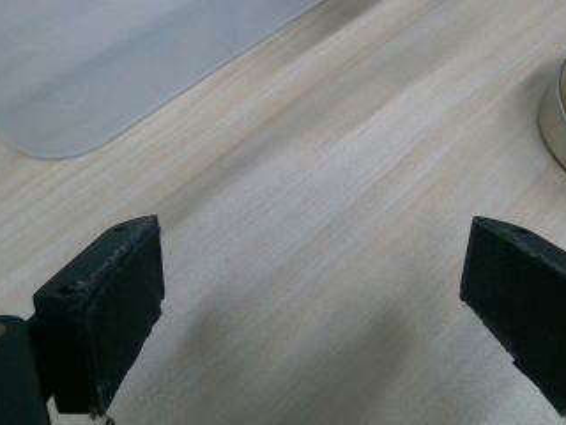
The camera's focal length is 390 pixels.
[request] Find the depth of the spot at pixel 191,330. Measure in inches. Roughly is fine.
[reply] The camera sees the spot at pixel 191,330 at a depth of 5 inches.
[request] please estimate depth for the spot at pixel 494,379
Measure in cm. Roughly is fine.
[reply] In this image, the depth of the spot at pixel 494,379 is roughly 11 centimetres.
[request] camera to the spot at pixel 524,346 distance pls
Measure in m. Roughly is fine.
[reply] The spot at pixel 524,346 sits 0.08 metres from the camera.
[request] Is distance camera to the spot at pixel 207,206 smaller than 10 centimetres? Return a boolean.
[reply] False
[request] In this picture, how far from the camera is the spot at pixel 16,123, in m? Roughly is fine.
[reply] The spot at pixel 16,123 sits 0.15 metres from the camera.
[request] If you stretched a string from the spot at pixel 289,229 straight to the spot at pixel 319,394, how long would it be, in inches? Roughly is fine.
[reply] The direct distance between the spot at pixel 289,229 and the spot at pixel 319,394 works out to 2 inches.
